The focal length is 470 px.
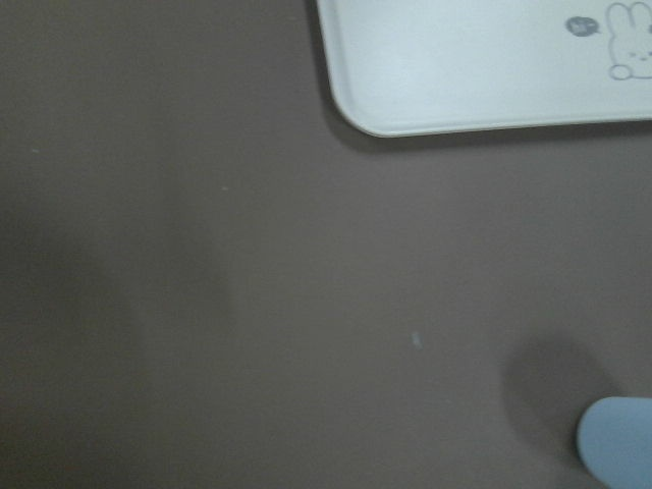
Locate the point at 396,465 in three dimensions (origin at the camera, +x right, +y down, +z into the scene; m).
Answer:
(0.043, 0.134, 0.291)

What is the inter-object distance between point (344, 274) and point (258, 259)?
0.056 m

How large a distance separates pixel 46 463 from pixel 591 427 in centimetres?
32.2

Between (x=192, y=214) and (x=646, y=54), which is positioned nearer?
(x=192, y=214)

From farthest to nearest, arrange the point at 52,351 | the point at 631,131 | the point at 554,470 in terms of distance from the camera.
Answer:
the point at 631,131 > the point at 554,470 > the point at 52,351

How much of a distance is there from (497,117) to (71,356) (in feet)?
1.017

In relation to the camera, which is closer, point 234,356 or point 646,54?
point 234,356

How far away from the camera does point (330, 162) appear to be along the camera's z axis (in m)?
0.310

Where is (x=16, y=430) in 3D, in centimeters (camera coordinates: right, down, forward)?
(-17.4, 10.3, 26.5)

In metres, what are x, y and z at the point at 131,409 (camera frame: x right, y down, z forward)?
(-0.114, 0.095, 0.277)

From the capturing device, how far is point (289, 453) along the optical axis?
0.286 metres

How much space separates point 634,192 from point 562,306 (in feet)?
0.323

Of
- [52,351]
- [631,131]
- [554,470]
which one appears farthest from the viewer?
[631,131]

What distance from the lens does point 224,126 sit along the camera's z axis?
30.6 centimetres

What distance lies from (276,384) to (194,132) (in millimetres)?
167

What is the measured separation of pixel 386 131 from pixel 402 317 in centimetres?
12.1

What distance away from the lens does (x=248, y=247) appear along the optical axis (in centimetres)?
29.8

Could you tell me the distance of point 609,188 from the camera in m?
0.329

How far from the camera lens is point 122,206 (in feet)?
0.961

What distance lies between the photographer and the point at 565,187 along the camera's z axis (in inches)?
12.80

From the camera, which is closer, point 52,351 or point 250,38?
point 52,351

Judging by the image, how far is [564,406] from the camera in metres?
0.307

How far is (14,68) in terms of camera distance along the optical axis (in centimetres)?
29.5
